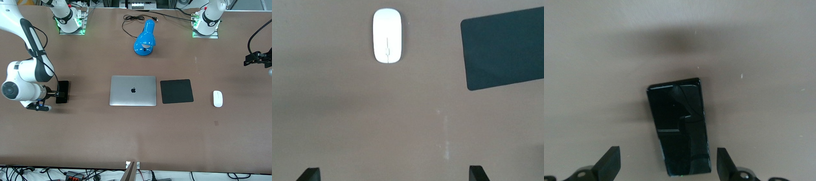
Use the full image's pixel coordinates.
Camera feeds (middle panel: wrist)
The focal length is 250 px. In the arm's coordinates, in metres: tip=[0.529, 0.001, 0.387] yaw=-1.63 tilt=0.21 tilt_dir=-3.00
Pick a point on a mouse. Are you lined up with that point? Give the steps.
Mouse: pixel (388, 35)
Where the gripper would land: (399, 53)
Offset right in the image ≈ -0.020 m
Offset up in the image ≈ 0.040 m
Image right, in the arm's axes = (cos(yaw), sin(yaw)) = (cos(-1.63), sin(-1.63)) = (-0.059, -0.998)
Image up, in the arm's axes = (-sin(yaw), cos(yaw)) = (0.998, -0.059)
Move = offset right × image right + offset up × image up = -0.020 × (-0.059, -0.998) + 0.040 × (0.998, -0.059) = (0.041, 0.018) m
Goal = tip + move = (0.529, 0.001) + (0.041, 0.018) = (0.570, 0.019) m
Distance to move = √(0.041² + 0.018²) = 0.045 m
Lined up (within 0.02 m)? 0.045 ≥ 0.02, so no
